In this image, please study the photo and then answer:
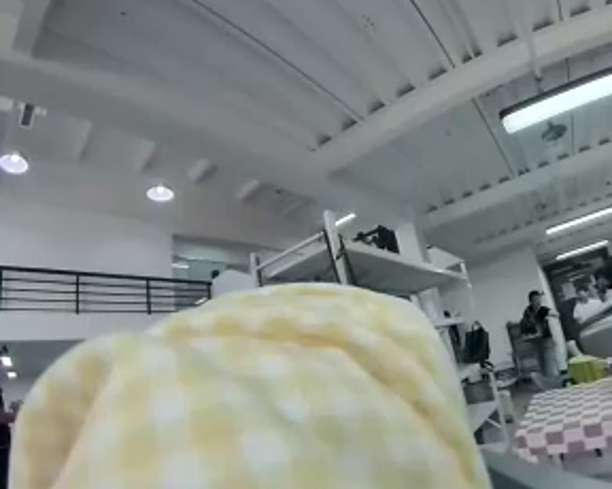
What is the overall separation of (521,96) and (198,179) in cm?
791.4

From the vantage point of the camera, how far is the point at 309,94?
2042mm

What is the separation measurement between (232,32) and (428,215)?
3066mm

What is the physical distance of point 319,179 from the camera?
2512 mm

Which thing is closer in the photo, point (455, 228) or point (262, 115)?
point (262, 115)

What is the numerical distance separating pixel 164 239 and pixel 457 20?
25.738 ft

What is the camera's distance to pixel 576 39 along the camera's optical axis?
1.265 m

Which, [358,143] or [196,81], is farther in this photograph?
[358,143]

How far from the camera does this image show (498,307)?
466.6 centimetres

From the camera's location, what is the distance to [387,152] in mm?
2666

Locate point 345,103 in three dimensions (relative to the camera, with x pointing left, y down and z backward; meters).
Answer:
(-0.223, -0.956, -2.127)

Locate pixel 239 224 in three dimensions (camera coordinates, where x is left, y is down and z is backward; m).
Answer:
(1.896, -0.576, -9.542)

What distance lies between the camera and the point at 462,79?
1751mm

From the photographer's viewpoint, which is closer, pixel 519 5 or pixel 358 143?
pixel 519 5

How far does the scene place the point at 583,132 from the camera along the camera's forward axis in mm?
2323

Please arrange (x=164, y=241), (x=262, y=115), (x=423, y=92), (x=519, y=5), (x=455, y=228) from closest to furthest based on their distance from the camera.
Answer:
(x=519, y=5)
(x=423, y=92)
(x=262, y=115)
(x=455, y=228)
(x=164, y=241)

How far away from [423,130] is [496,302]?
3763mm

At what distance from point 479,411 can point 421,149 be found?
7.921ft

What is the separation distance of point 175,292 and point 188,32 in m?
7.043

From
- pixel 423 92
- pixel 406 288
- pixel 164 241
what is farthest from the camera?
pixel 164 241

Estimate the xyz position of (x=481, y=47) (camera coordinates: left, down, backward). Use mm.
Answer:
(-968, -1258, -1637)

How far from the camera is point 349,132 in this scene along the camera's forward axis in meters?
2.330

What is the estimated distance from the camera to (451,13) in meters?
1.455
